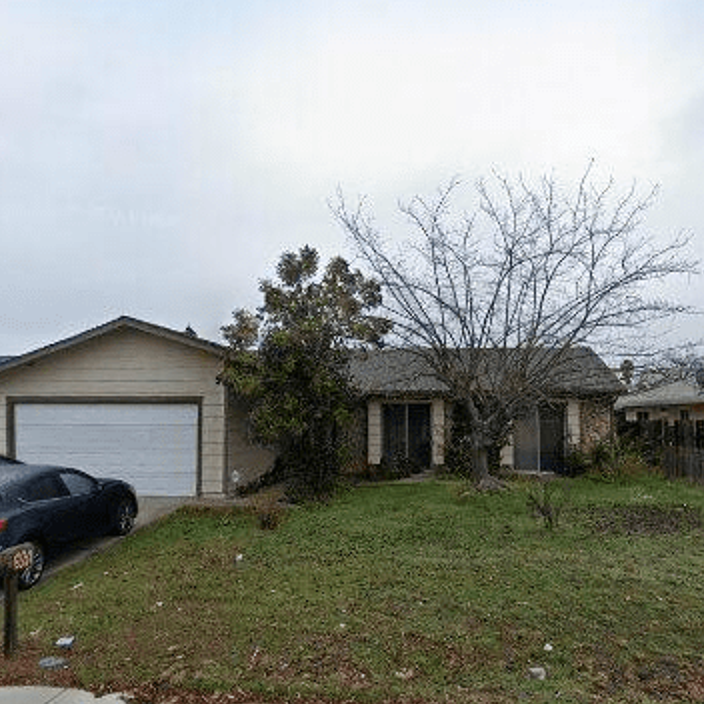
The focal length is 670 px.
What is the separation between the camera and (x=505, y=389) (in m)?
15.8

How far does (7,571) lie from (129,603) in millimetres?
1625

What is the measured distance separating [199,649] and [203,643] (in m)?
0.14

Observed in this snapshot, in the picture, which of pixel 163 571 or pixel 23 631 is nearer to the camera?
pixel 23 631

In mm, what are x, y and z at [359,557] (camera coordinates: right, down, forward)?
(108, 2751, 8737)

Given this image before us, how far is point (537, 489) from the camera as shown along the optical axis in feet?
49.3

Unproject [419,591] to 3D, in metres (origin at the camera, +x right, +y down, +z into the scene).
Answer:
(0.74, 2.61, 7.04)

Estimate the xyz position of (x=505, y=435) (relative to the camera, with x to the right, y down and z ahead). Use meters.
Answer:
(3.80, 2.09, 16.28)

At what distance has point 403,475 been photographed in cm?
1941

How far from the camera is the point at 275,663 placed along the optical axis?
17.3ft

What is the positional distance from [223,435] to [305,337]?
9.54ft

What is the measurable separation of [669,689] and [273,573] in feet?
15.7

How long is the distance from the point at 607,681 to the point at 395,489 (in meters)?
11.5

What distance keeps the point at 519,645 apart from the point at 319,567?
3.35m

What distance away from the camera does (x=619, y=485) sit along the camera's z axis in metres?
16.7

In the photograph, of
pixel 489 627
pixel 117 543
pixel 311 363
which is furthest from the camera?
pixel 311 363

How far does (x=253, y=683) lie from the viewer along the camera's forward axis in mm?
4930

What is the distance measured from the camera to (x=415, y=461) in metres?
20.0

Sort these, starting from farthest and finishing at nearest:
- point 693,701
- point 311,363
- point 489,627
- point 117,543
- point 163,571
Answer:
point 311,363
point 117,543
point 163,571
point 489,627
point 693,701

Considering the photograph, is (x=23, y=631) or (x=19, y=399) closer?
(x=23, y=631)

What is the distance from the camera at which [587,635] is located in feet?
18.5

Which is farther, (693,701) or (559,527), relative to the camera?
(559,527)

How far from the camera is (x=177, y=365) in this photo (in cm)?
1462
